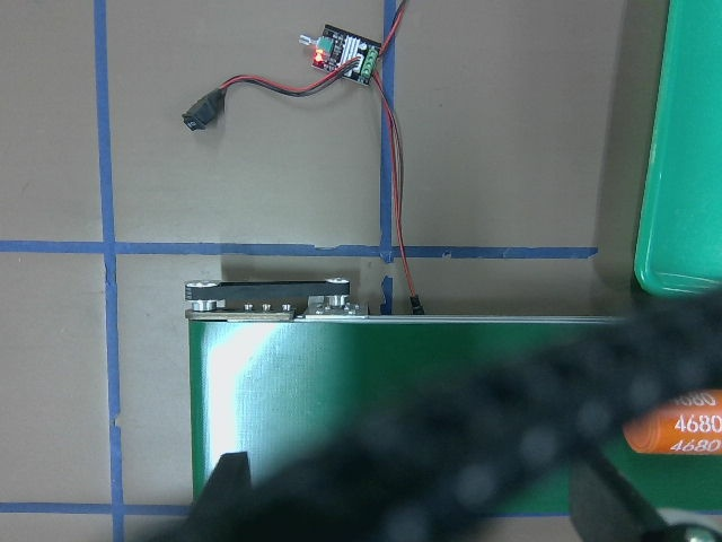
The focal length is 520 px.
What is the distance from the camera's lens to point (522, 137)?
449 mm

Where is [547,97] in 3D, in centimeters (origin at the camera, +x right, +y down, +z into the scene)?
(15.7, -15.0, 44.6)

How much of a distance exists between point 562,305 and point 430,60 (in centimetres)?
24.1

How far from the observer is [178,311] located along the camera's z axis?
460mm

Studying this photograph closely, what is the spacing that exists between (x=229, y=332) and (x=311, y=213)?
127mm

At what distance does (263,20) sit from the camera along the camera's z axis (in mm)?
436

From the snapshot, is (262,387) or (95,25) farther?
(95,25)

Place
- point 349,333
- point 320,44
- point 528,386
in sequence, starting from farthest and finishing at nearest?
point 320,44 > point 349,333 > point 528,386

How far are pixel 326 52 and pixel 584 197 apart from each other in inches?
9.95

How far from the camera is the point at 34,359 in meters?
0.46

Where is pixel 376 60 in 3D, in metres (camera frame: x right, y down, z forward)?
(0.010, -0.176, 0.434)

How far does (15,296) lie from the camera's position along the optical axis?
0.46 metres

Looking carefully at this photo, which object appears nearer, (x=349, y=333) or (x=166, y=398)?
(x=349, y=333)

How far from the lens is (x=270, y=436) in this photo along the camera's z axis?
15.69 inches

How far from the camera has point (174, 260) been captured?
45.5 centimetres

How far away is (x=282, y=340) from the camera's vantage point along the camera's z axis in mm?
391

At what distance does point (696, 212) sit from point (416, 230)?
245 millimetres

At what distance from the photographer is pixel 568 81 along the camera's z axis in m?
0.45

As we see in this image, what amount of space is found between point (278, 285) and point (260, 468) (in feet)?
0.46

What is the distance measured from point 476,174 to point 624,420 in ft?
1.13

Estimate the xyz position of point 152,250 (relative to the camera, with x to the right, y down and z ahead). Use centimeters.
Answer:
(-18.3, -2.0, 45.4)

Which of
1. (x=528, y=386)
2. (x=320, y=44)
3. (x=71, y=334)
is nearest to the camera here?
(x=528, y=386)

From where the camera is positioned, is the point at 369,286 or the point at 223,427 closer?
the point at 223,427
